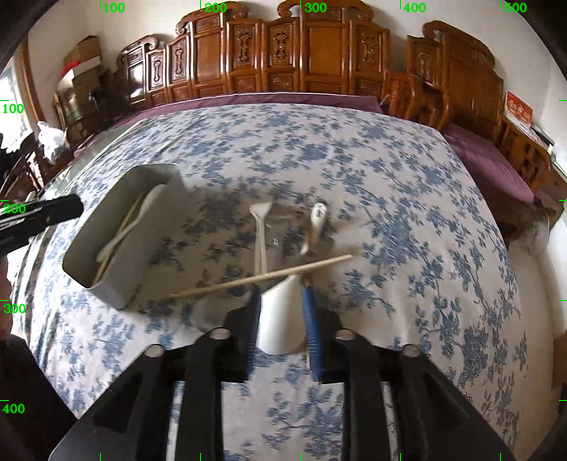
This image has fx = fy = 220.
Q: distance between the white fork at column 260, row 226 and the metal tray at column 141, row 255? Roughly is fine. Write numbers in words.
one hundred forty-eight millimetres
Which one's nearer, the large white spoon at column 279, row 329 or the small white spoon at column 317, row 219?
the large white spoon
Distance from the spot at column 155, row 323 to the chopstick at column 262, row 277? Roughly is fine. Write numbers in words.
one hundred twenty-seven millimetres
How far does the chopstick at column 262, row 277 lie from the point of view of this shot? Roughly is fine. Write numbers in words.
two hundred eleven millimetres
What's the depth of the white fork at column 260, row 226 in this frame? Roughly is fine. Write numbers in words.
two hundred forty-two millimetres
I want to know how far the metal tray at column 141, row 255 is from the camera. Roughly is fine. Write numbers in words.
two hundred eighteen millimetres
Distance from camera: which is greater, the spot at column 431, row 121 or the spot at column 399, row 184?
the spot at column 431, row 121
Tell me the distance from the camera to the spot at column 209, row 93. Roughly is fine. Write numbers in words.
one thousand one hundred seventeen millimetres
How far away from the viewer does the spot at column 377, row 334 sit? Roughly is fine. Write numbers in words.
one hundred seventy-seven millimetres
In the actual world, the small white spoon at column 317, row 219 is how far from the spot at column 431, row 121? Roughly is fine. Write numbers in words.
seven hundred sixty-six millimetres
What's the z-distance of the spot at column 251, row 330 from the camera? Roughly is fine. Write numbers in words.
eighty-four millimetres
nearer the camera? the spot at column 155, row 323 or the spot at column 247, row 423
the spot at column 247, row 423
